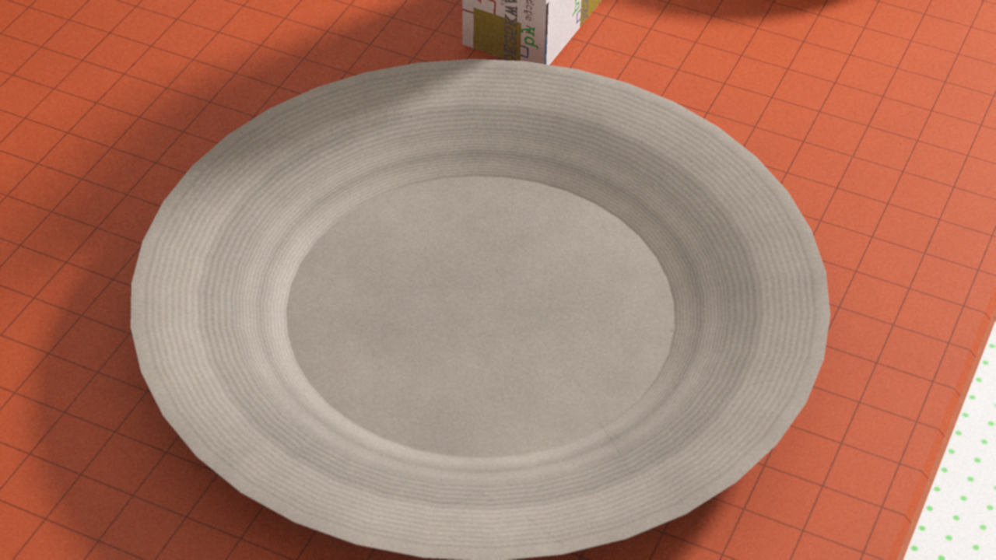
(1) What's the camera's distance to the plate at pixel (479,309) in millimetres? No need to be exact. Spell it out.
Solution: Five hundred six millimetres
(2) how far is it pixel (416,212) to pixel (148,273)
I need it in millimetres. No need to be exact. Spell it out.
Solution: Eighty millimetres
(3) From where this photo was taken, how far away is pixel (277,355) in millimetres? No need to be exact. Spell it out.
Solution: Four hundred ninety-one millimetres
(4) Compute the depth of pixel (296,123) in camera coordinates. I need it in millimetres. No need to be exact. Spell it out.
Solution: Five hundred forty-four millimetres
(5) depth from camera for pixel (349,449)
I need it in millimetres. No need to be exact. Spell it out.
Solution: Four hundred sixty-six millimetres
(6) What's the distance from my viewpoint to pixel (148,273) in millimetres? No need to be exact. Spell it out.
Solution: Four hundred ninety-nine millimetres
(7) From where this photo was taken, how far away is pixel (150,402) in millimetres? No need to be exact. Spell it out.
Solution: Four hundred eighty-seven millimetres
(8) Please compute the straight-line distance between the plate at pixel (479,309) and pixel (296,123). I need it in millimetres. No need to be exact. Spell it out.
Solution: Eighty-five millimetres
